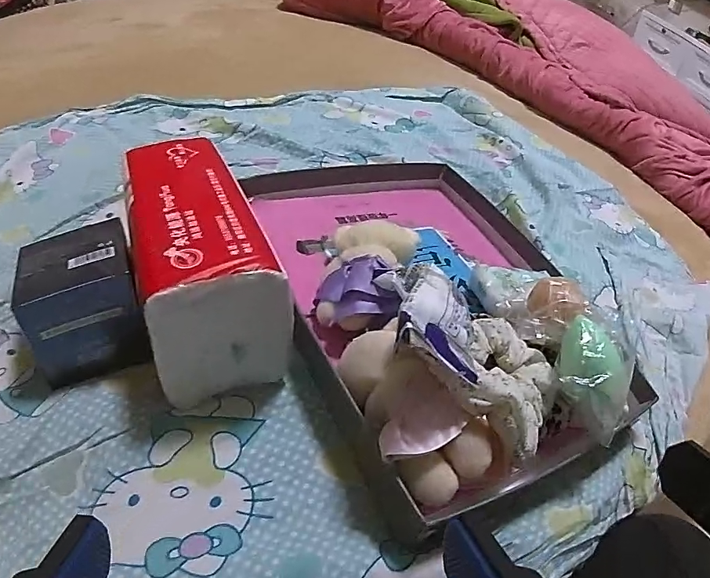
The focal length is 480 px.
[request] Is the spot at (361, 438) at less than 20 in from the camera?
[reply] yep
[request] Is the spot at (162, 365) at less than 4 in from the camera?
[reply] nope
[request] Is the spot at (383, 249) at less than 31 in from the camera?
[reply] yep
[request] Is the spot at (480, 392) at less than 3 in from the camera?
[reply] nope
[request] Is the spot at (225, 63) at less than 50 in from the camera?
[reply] yep
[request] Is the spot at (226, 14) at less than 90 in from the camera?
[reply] yep
